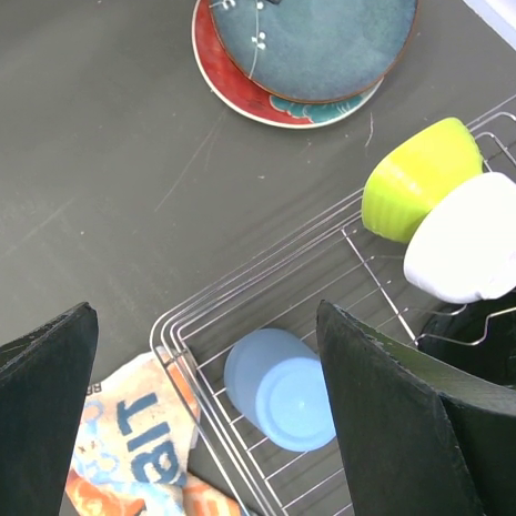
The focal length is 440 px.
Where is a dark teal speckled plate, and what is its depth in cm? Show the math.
Pixel: (320, 47)
Edge pixels: (222, 43), (405, 43)
Size in pixels = 405 - 222 = 183 px
Physical size ≈ 19.2 cm
Distance from the camera = focal length × physical size / size in pixels = 440 × 19.2 / 183 = 46.2 cm
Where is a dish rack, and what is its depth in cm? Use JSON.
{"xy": [332, 261], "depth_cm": 45.4}
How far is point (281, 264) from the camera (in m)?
0.453
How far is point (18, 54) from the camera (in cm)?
48.0
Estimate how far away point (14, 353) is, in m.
0.097
